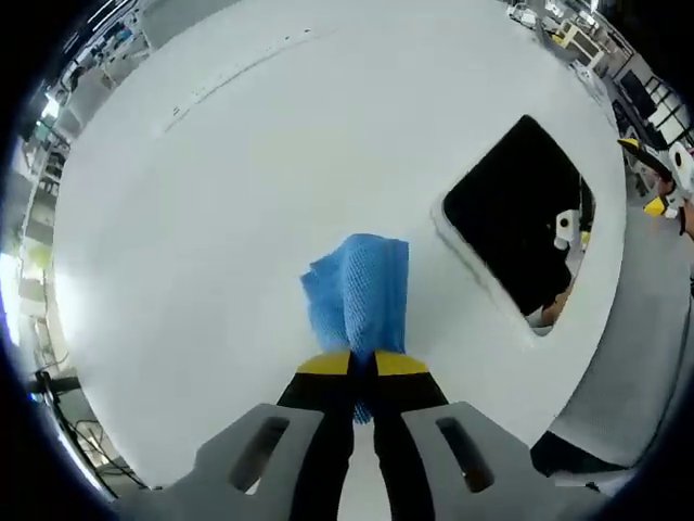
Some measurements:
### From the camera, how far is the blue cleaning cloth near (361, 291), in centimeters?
11.5

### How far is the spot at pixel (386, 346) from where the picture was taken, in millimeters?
114

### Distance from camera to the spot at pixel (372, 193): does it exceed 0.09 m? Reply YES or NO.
YES

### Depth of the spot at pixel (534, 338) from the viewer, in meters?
0.155

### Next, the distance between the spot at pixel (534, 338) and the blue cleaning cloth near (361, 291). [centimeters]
17.5

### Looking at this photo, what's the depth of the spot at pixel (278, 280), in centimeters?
16.1

